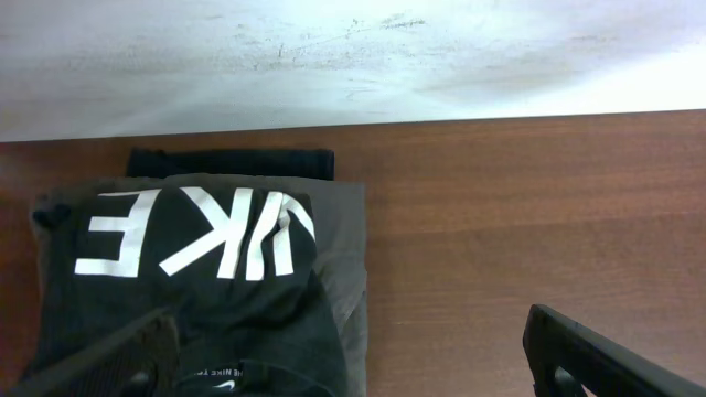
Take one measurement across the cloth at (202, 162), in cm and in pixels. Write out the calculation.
Real size ≈ 25.0 cm
Opposite edges: (128, 162), (333, 164)
Apparent size = √((333 - 128)² + (164 - 162)²) = 205 px
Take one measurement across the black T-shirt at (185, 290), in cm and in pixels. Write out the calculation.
Real size ≈ 21.4 cm
Opposite edges: (45, 290), (322, 290)
Apparent size = 322 - 45 = 277 px
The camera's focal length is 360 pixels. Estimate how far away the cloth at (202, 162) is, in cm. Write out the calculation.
Depth = focal length × real size / apparent size = 360 × 25.0 / 205 = 43.9 cm
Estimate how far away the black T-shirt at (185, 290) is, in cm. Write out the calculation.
Depth = focal length × real size / apparent size = 360 × 21.4 / 277 = 27.8 cm
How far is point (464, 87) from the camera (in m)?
0.41
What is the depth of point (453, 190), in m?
0.45
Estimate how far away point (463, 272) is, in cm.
41.7
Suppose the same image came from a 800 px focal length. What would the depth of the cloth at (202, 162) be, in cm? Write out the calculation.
Depth = focal length × real size / apparent size = 800 × 25.0 / 205 = 97.6 cm
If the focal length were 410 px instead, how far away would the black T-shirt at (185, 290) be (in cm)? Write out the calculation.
Depth = focal length × real size / apparent size = 410 × 21.4 / 277 = 31.7 cm
